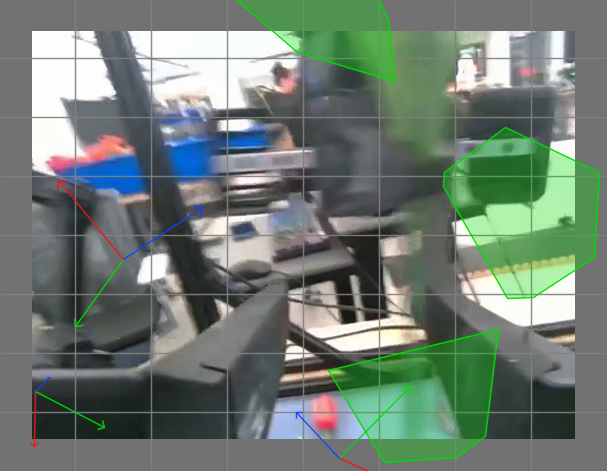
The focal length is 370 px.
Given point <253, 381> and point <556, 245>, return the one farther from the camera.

point <556, 245>

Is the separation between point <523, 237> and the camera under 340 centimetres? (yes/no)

yes

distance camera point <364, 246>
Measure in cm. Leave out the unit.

90.2

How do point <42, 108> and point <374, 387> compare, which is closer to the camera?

point <374, 387>

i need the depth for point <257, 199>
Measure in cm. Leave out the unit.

19.7

